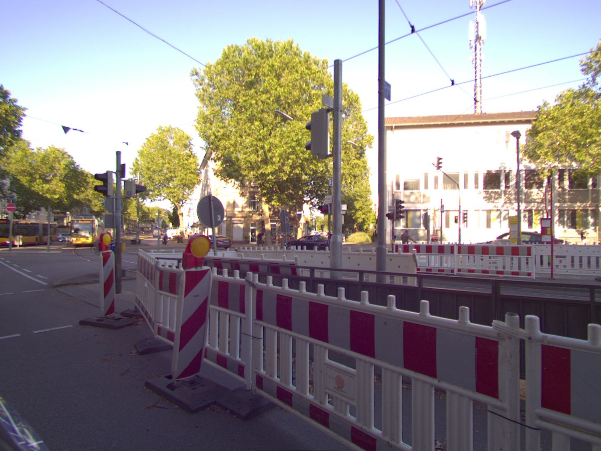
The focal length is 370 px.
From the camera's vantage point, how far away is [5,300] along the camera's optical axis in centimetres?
815

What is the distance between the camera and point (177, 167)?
57064 millimetres

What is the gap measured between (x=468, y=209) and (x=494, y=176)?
219 inches

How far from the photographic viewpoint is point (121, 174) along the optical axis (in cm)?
901

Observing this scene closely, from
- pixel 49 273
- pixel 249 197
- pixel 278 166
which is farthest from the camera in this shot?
pixel 249 197

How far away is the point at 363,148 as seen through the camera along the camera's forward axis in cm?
4498

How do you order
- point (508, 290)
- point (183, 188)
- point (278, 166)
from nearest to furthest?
point (508, 290), point (278, 166), point (183, 188)

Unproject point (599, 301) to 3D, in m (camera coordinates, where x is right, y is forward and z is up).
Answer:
(6.53, 8.15, -1.61)

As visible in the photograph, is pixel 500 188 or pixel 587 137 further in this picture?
pixel 500 188

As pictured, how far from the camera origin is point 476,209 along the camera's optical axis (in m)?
36.5

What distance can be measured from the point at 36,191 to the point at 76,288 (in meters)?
64.2

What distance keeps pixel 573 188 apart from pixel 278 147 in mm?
27777

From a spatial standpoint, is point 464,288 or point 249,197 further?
point 249,197

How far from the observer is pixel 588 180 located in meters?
34.7

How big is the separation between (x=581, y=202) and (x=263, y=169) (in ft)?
97.5

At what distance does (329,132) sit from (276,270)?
75.9 inches

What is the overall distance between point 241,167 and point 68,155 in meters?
50.6

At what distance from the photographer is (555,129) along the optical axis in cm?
2644

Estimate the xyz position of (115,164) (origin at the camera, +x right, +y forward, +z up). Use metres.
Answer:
(-4.35, 8.82, 1.40)

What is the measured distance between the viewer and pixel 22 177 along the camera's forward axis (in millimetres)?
62932

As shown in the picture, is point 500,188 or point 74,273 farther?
point 500,188

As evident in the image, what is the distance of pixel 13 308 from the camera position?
729 cm

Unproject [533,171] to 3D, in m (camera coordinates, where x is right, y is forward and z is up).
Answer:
(22.13, 35.52, 4.94)
